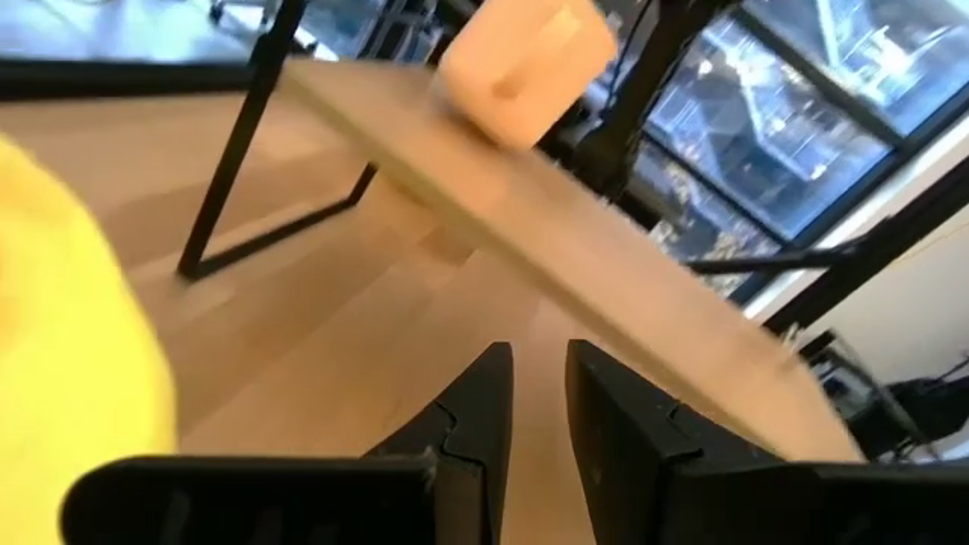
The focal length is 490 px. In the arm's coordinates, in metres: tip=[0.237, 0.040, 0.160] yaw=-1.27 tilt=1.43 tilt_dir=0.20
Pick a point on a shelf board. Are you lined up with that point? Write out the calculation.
Shelf board: pixel (606, 288)
Where the gripper would land, going straight down: below the picture
Gap right in the picture ≈ 0.079 m
Gap up in the picture ≈ 0.137 m
Picture right, in the arm's axes = (cos(yaw), sin(yaw)) = (cos(-1.27), sin(-1.27)) = (0.296, -0.955)
Picture up, in the arm's axes = (-sin(yaw), cos(yaw)) = (0.955, 0.296)
Move = gap right × picture right + gap up × picture up = 0.079 × (0.296, -0.955) + 0.137 × (0.955, 0.296) = (0.154, -0.035) m
Goal = tip + move = (0.237, 0.040) + (0.154, -0.035) = (0.391, 0.005) m
Distance to move = √(0.154² + (-0.035)²) = 0.158 m
Lined up (within 0.02 m)? 0.158 ≥ 0.02, so no
